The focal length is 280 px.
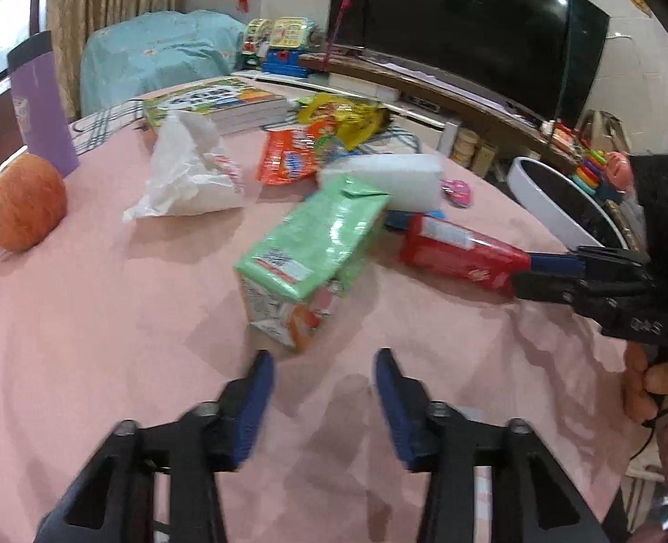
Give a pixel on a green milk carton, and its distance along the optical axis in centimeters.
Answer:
[317,243], 11.3 centimeters

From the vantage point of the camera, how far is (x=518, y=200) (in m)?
0.251

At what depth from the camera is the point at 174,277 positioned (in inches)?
5.55

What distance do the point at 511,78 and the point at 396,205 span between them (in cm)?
109.9

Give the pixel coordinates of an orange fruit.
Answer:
[26,202]

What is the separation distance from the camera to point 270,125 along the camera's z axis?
27.8cm

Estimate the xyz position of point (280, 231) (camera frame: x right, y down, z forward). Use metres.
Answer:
(-0.022, -0.017, 0.114)

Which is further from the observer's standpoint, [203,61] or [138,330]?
[203,61]

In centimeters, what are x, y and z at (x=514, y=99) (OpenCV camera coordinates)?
(70.0, -66.9, 78.2)

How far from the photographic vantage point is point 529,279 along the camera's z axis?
14.5cm

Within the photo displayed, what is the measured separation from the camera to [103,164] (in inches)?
8.36

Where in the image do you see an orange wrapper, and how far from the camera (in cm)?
[289, 155], 19.3 cm

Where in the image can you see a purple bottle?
[39,110]

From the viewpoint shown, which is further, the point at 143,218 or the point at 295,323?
the point at 143,218

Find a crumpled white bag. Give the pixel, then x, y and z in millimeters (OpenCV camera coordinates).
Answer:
(187, 174), at (-82, -56, 139)

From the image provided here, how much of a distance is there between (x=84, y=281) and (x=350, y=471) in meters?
0.183

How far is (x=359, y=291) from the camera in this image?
15.2 cm

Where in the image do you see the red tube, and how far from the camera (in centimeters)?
[454, 247], 14.9 centimeters

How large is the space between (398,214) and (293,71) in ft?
4.227

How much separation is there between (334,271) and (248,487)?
93mm

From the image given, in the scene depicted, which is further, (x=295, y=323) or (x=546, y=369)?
(x=546, y=369)

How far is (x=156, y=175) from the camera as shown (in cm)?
14.6

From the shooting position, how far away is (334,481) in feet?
0.295
